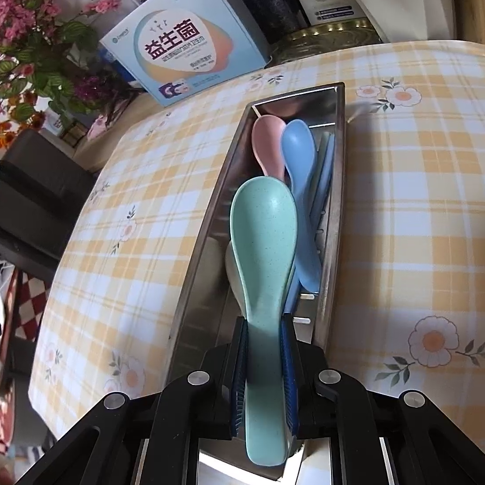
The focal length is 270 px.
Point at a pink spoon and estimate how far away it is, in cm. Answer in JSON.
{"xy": [268, 128], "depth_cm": 23.5}
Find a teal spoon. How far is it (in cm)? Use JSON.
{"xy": [263, 209], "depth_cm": 14.8}
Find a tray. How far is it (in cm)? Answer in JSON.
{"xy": [206, 309], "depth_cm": 18.3}
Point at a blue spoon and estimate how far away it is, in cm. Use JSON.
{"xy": [297, 140], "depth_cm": 21.2}
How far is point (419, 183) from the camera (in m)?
0.171
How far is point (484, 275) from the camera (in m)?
0.127
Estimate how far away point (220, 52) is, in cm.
38.5
